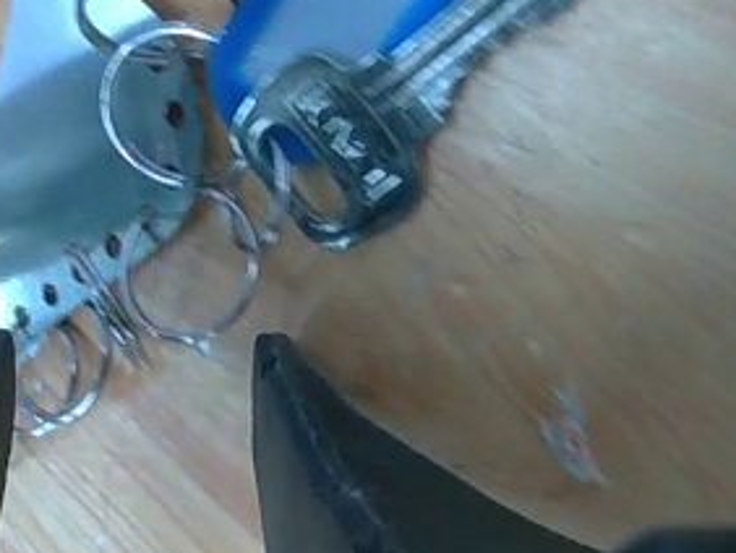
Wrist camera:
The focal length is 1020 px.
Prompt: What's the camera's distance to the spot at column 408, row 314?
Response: 0.139 m

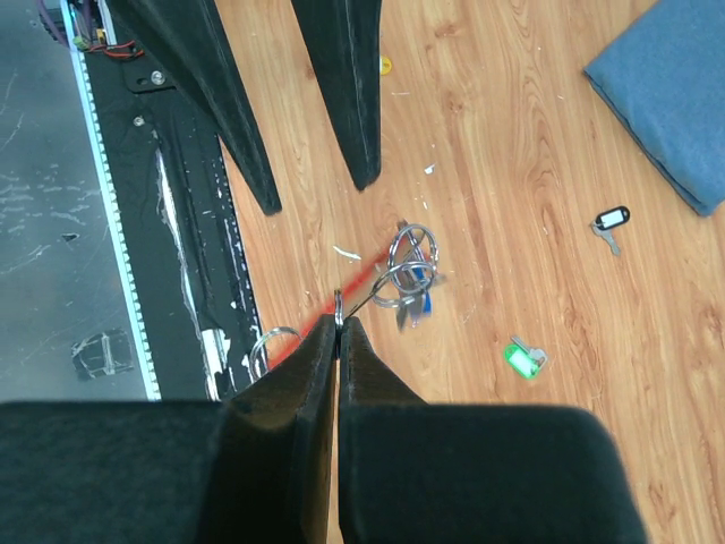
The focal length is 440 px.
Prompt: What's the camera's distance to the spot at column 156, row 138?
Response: 0.473 m

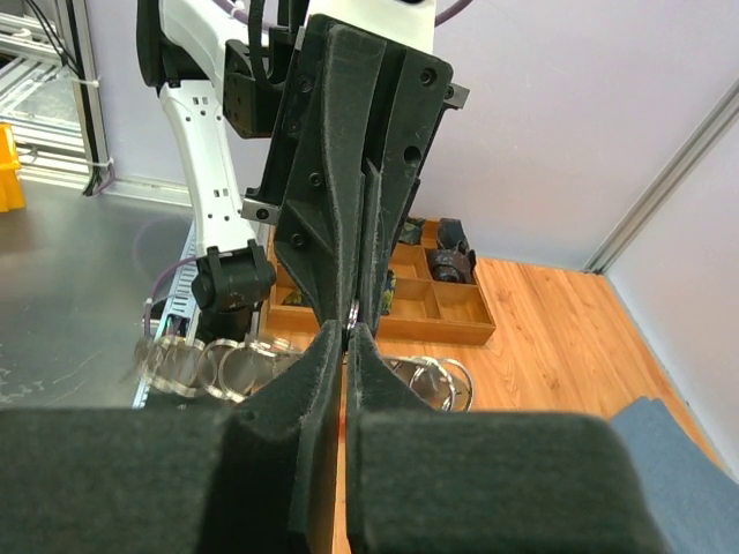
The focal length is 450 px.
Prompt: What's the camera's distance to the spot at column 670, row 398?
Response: 0.754 m

